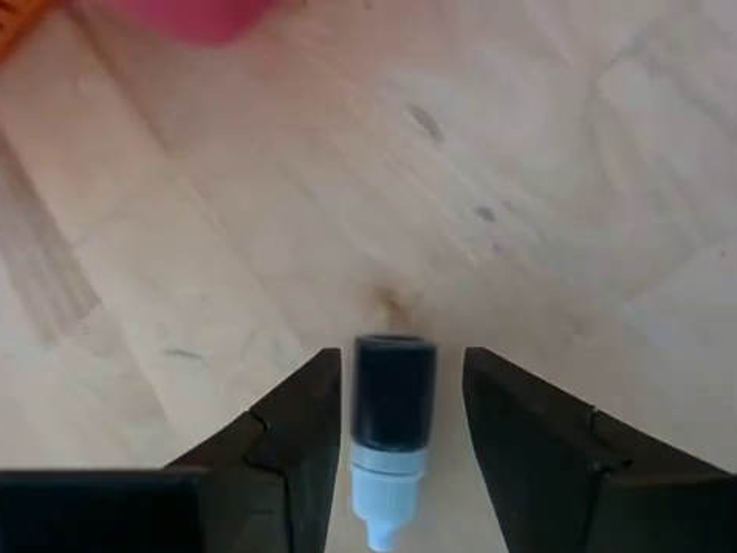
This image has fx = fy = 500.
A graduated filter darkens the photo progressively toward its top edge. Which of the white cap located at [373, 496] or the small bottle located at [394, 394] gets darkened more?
The small bottle.

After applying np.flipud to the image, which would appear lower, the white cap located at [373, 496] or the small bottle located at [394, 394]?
The small bottle.

